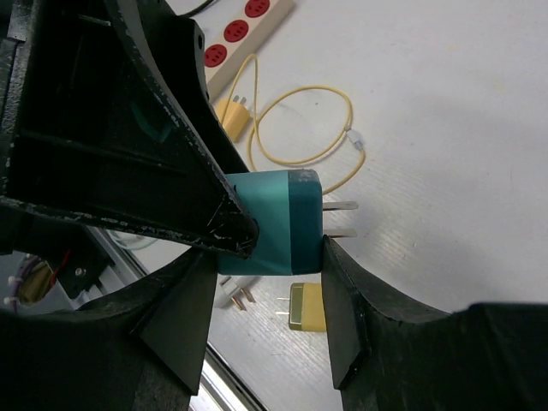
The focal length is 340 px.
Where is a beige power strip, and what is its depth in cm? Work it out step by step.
Position in the image: (248, 30)
Edge pixels: (225, 28), (253, 52)
Apparent span = sqrt((253 - 225)^2 + (52 - 28)^2) = 37 px
Real span: about 5.0 cm
Depth = focal length * real span / apparent span = 340 * 5.0 / 37 = 45.9 cm
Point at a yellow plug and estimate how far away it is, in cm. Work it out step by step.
Position in the image: (236, 117)
Edge pixels: (229, 102), (239, 137)
Apparent span = sqrt((239 - 229)^2 + (137 - 102)^2) = 36 px
Real span: about 4.5 cm
Depth = focal length * real span / apparent span = 340 * 4.5 / 36 = 42.5 cm
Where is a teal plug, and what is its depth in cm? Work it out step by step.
Position in the image: (282, 199)
Edge pixels: (287, 170), (287, 274)
Apparent span = 274 - 170 = 104 px
Real span: about 4.2 cm
Depth = focal length * real span / apparent span = 340 * 4.2 / 104 = 13.7 cm
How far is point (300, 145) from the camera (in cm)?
38.5
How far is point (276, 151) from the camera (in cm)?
39.5
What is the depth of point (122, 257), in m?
0.43
